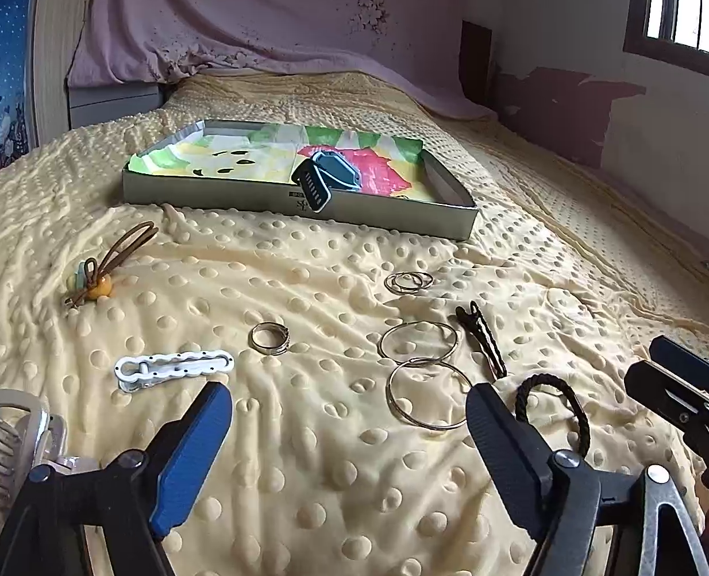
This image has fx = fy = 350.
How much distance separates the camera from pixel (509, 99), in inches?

56.3

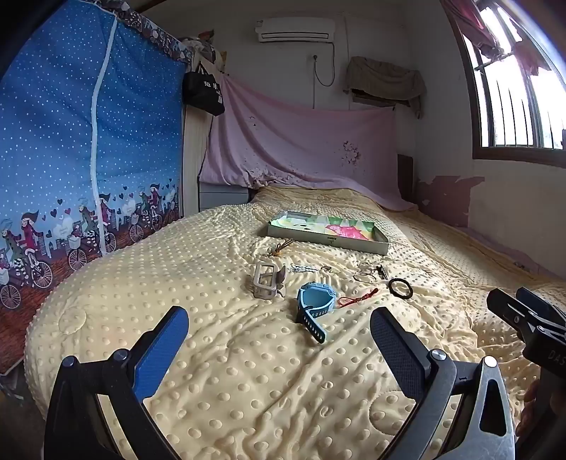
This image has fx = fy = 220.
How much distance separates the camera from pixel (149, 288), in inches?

11.1

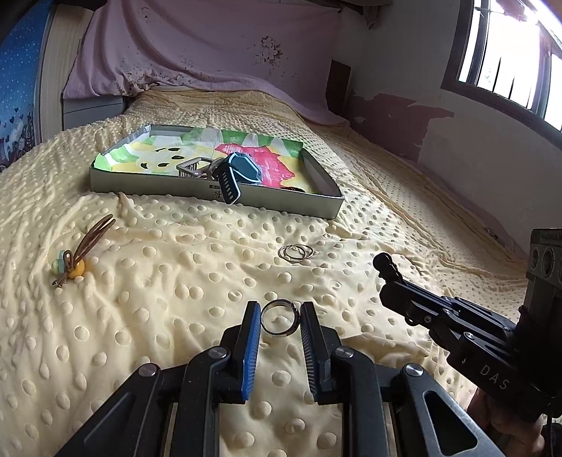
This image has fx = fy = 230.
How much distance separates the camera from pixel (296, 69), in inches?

53.4

